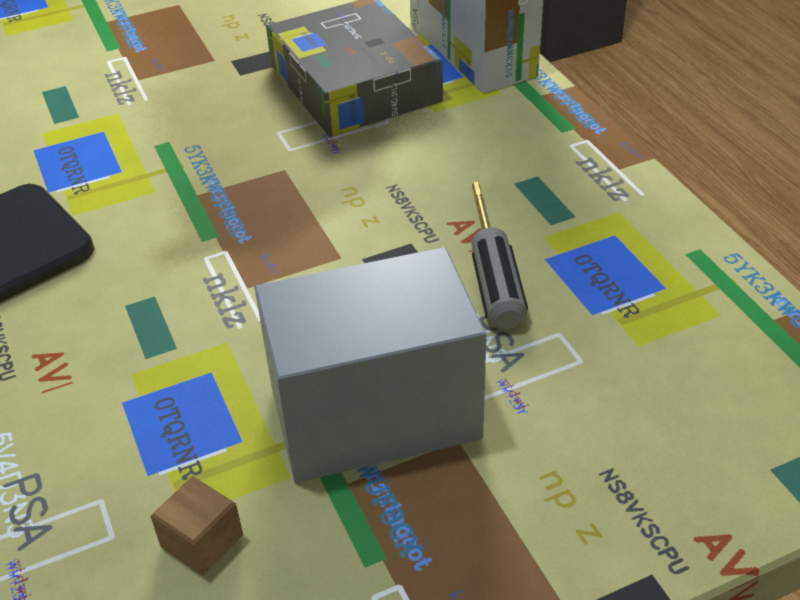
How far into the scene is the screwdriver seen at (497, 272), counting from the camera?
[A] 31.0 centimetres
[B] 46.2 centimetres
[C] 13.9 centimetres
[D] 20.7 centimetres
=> [B] 46.2 centimetres
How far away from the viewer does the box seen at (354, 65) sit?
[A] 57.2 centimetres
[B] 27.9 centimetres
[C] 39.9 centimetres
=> [A] 57.2 centimetres
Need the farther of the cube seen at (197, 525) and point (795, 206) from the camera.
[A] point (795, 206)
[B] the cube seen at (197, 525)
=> [A] point (795, 206)
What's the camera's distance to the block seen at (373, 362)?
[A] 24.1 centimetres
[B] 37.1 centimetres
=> [B] 37.1 centimetres
